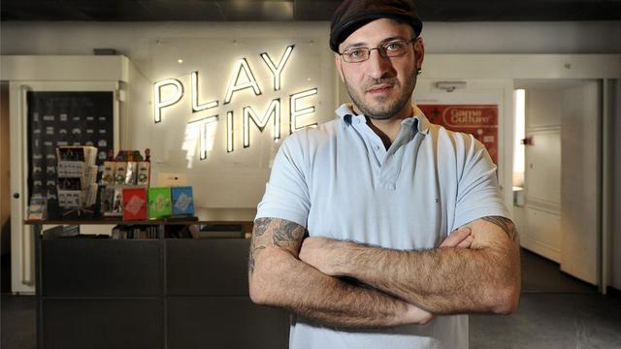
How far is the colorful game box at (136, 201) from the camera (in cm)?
338.9
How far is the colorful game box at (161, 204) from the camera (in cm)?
341.0
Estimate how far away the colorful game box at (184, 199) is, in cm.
350.2
